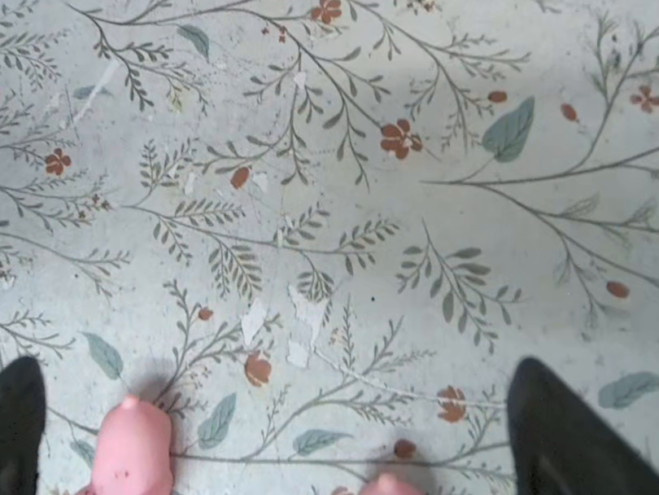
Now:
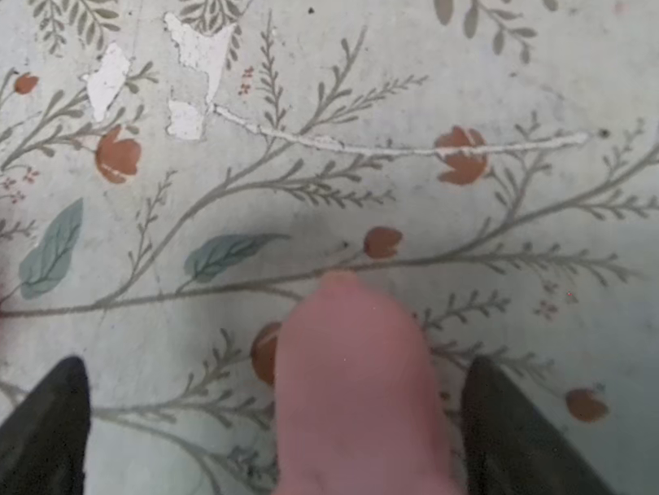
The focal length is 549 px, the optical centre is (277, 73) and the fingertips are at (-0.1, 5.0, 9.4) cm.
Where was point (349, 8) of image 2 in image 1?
[394, 301]
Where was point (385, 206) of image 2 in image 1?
[407, 427]
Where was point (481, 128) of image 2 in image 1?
[463, 389]
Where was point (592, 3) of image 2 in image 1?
[530, 324]
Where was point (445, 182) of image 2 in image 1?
[441, 419]
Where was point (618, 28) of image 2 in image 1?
[543, 342]
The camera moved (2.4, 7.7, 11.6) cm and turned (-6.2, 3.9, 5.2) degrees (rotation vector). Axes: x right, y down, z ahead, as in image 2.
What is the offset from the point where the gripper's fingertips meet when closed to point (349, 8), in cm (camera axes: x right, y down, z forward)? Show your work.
Match in image 1: (394, 301)
Lens distortion: small, but non-square pixels can throw off triangulation
Estimated depth ≈ 13.4 cm
Right of the camera = (x − centre x) × depth / focal length = (349 − 277) × 13.4 / 549 = 1.8 cm
Down from the camera = (y − centre y) × depth / focal length = (8 − 73) × 13.4 / 549 = -1.6 cm
Offset = (right, down, depth) − fingertips = (1.8, -1.6, 13.4) − (-0.1, 5.0, 9.4) = (1.9, -6.6, 4.0) cm
Would the fingertips close on that exact spot? no
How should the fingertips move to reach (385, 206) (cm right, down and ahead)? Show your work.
Match in image 1: (407, 427)
Lens distortion: small, but non-square pixels can throw off triangulation
Estimated depth ≈ 12.2 cm
Right of the camera ≈ 2.4 cm
Down from the camera ≈ 2.8 cm
Offset = (right, down, depth) − fingertips = (2.4, 2.8, 12.2) − (-0.1, 5.0, 9.4) = (2.5, -2.2, 2.8) cm
Would the fingertips close on that exact spot? no
